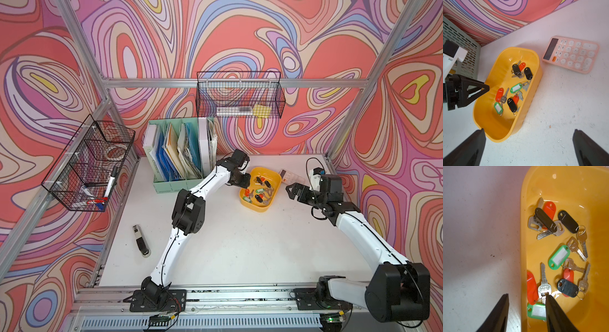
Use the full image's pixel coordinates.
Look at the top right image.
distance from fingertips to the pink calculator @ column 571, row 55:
0.238 meters
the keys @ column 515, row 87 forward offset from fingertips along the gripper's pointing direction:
0.226 meters
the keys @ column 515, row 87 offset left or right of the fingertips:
Left 0.055 meters
